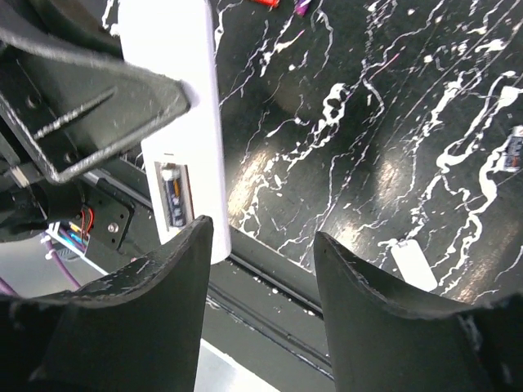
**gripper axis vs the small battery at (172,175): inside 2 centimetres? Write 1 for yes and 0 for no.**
0

